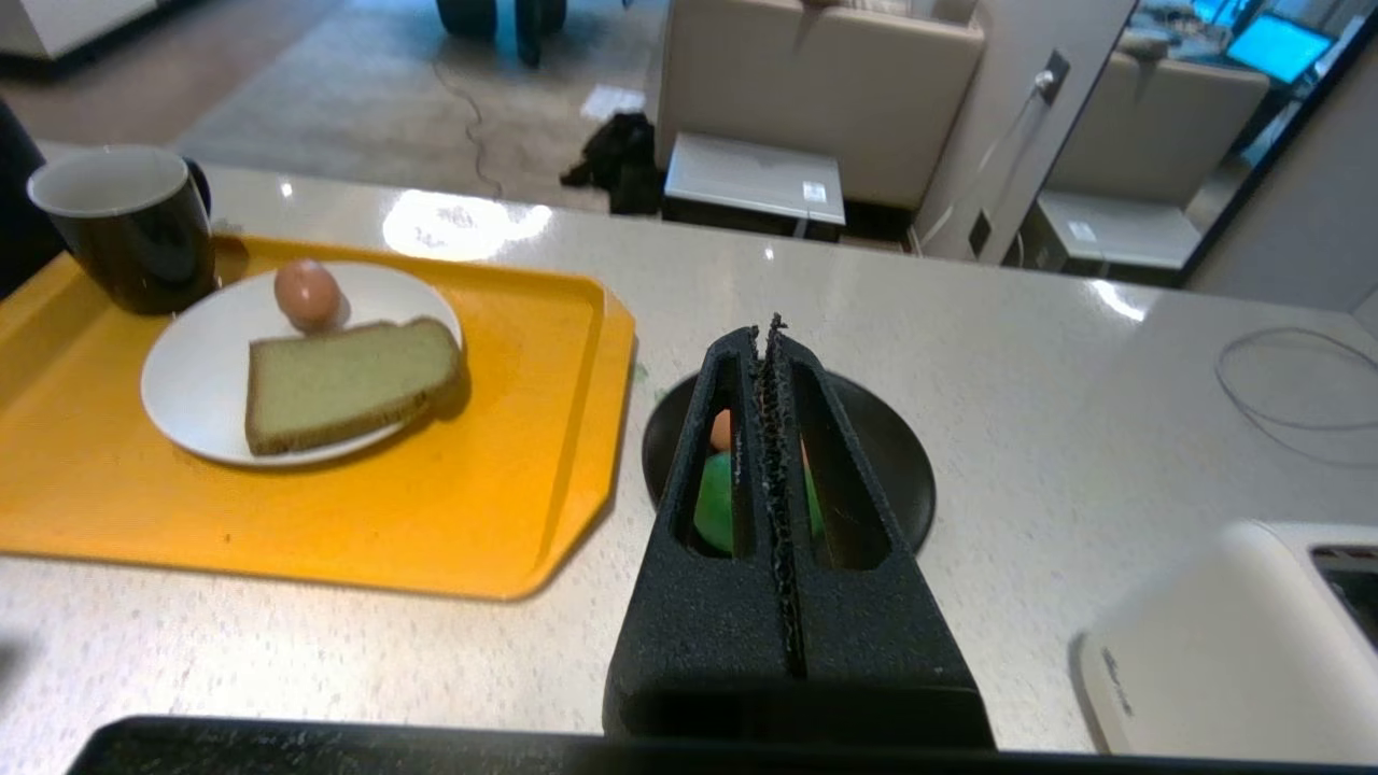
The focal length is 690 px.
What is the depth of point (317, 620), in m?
0.38
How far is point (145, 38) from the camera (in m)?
2.58
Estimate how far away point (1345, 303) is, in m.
0.78
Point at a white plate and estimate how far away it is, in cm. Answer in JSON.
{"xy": [194, 385], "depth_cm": 45.3}
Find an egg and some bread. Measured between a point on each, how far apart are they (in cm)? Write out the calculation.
Egg: at (308, 294), depth: about 49.2 cm
Bread: at (341, 383), depth: about 45.7 cm
Offset across the image: about 7.7 cm
Depth offset = 49.2 - 45.7 = 3.5 cm
Straight-line distance = sqrt(offset across the image^2 + depth offset^2) = sqrt(7.7^2 + 3.5^2) = 8.5 cm
